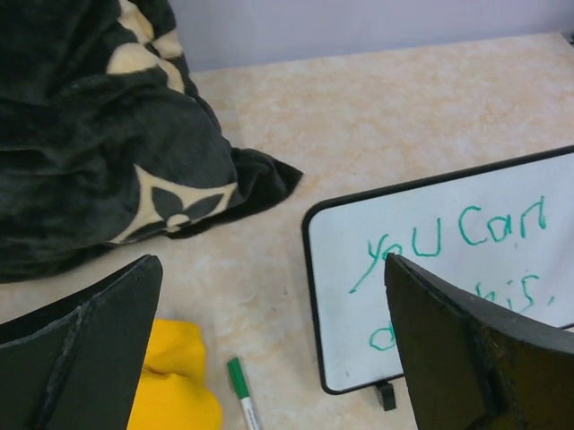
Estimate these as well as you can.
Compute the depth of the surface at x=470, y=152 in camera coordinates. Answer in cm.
57.2
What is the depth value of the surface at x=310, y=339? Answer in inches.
16.8
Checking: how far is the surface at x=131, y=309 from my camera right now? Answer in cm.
11.5
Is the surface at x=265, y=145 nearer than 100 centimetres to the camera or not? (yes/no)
yes
